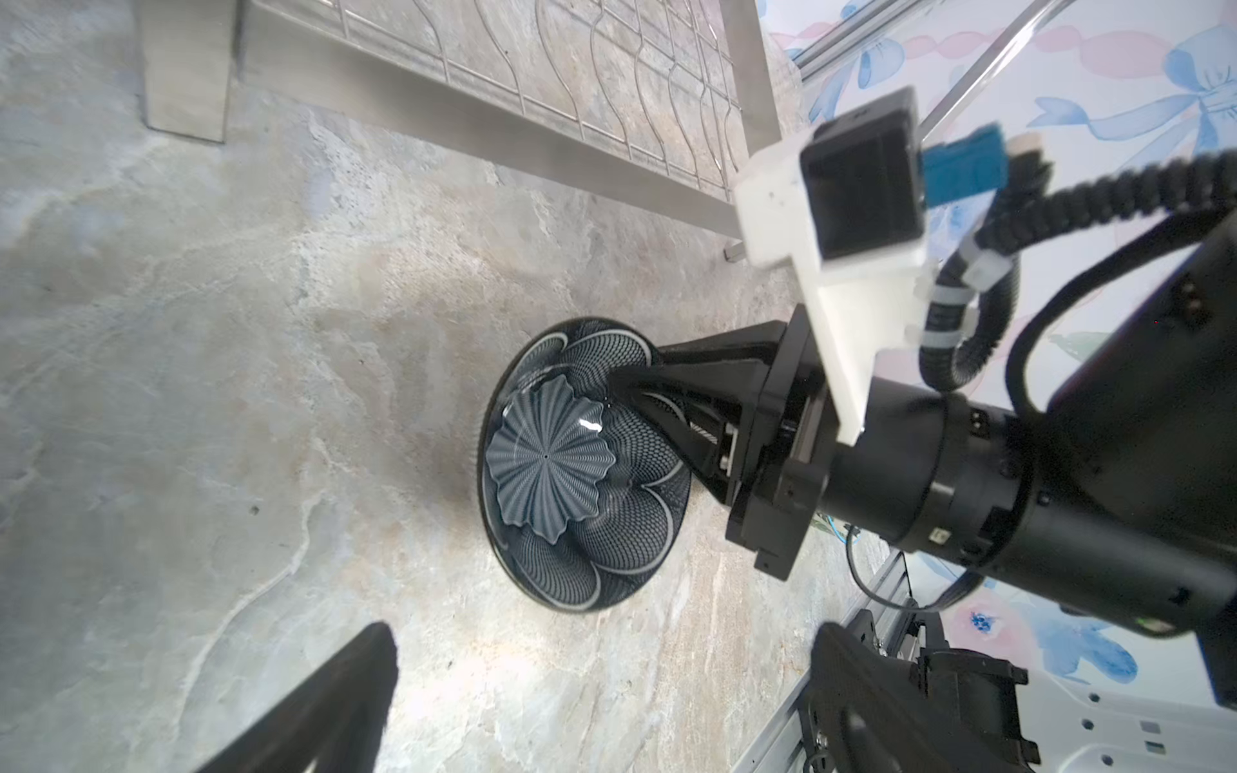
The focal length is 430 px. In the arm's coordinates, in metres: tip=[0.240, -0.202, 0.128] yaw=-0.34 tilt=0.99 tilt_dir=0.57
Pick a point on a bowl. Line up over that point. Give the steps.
Bowl: pixel (575, 461)
Where the gripper would land: (406, 587)
Offset right in the picture: about 0.054 m
Offset up in the picture: about 0.048 m
Picture right, in the arm's axes = (cos(yaw), sin(yaw)) = (cos(-0.34), sin(-0.34)) = (0.943, -0.333)
Picture up, in the arm's axes = (-sin(yaw), cos(yaw)) = (0.333, 0.943)
Move = offset right * picture right + offset up * picture up = 0.054 * (0.943, -0.333) + 0.048 * (0.333, 0.943) = (0.067, 0.027) m
New position = tip + move = (0.240, -0.202) + (0.067, 0.027) = (0.307, -0.175) m
Length of the move = sqrt(0.067^2 + 0.027^2) = 0.072 m
Lined up before the move (within 0.02 m)? 0.072 >= 0.02, so no
